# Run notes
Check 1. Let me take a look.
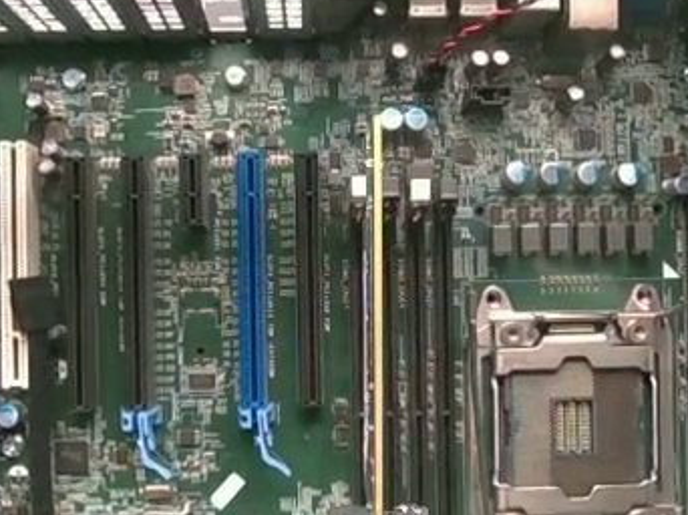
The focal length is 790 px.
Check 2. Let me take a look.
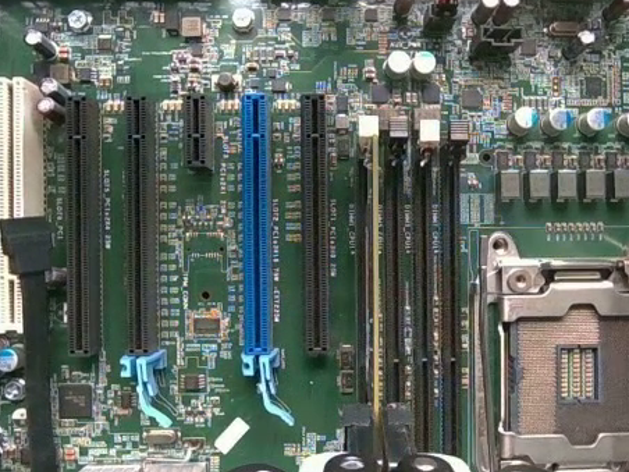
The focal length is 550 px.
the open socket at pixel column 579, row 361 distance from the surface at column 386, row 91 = 123 millimeters
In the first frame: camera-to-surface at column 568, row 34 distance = 279 millimeters
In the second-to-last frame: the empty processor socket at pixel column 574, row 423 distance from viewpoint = 291 millimeters
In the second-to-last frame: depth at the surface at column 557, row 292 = 296 millimeters
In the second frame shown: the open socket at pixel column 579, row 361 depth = 196 millimeters
